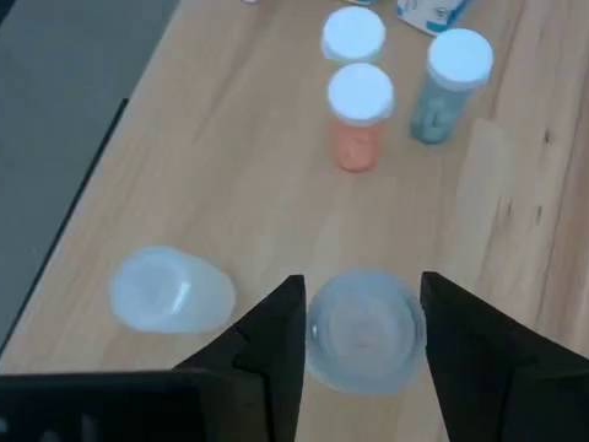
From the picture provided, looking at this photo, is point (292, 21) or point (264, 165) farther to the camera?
point (292, 21)

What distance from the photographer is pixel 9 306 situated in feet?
3.888

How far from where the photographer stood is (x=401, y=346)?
4.00 inches

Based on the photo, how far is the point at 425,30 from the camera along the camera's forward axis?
234mm

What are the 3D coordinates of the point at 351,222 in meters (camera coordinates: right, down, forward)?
(0.031, 0.001, 0.210)

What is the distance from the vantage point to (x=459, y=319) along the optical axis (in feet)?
0.247

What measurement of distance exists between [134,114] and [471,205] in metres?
0.284

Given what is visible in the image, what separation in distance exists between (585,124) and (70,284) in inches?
17.40

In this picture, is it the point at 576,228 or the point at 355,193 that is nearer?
the point at 355,193

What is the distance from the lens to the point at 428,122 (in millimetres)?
203

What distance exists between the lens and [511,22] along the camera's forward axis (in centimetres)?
40.0

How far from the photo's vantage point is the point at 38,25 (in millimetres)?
1458

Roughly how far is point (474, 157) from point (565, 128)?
0.094 metres

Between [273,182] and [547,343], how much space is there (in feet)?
0.562

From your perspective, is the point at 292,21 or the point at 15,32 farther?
the point at 15,32

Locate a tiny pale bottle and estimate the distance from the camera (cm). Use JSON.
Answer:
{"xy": [365, 329], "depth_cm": 10.4}

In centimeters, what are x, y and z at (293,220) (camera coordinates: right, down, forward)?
(0.0, 0.0, 21.4)

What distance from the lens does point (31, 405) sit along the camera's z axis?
38 mm
